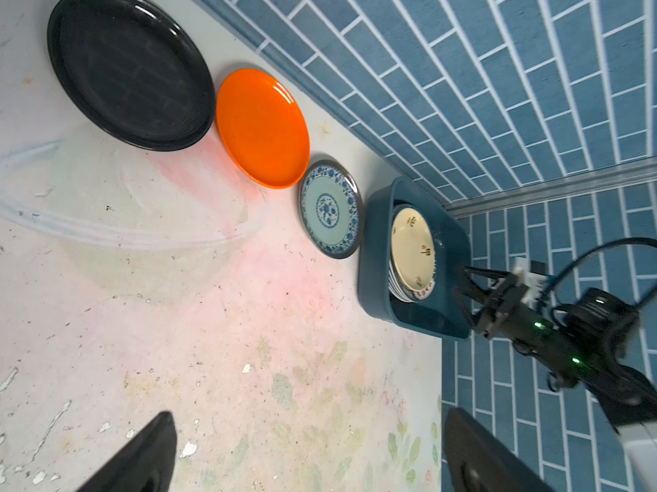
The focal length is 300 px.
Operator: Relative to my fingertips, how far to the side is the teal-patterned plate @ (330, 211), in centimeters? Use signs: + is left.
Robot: -4.0
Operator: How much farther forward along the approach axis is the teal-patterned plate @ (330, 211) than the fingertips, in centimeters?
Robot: 40.4
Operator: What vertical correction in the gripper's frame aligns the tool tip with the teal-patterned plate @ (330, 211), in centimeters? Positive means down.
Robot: 8.0
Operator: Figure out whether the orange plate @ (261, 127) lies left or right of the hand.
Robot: left
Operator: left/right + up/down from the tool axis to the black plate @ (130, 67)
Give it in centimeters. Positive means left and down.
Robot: (17.7, -10.8)
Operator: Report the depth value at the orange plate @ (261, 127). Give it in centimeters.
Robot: 41.1
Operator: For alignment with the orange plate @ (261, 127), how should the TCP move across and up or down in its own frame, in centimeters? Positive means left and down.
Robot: (6.1, -4.5)
